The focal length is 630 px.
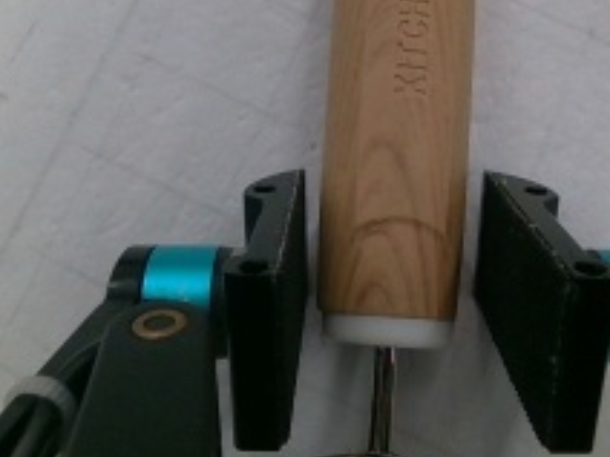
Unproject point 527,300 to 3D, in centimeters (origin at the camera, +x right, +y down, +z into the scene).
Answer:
(2.8, 0.9, 7.7)

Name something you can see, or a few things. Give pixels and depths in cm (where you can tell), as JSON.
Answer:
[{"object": "wooden handle", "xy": [395, 93], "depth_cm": 8.2}, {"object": "white collar", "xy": [387, 329], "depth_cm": 8.3}, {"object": "thin wire", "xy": [381, 392]}]

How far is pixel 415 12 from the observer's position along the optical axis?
83 millimetres

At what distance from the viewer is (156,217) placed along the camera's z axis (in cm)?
11.1

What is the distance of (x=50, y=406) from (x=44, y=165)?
0.060 meters

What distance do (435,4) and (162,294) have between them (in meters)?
0.053

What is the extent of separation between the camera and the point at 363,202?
0.082 metres

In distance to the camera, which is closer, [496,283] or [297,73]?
[496,283]

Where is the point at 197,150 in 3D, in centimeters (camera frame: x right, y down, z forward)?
(-1.9, -1.4, 11.2)

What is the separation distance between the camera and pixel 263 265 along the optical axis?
0.233 ft

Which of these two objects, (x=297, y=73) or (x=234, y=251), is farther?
(x=297, y=73)

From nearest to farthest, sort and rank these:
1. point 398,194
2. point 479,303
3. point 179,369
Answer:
point 179,369, point 398,194, point 479,303

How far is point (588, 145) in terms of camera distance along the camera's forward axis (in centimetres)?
10.9

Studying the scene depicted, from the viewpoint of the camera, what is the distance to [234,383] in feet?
0.240

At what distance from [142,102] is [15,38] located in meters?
0.026

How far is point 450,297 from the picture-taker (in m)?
0.084

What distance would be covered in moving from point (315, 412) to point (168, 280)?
44 millimetres

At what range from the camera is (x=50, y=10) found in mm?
114
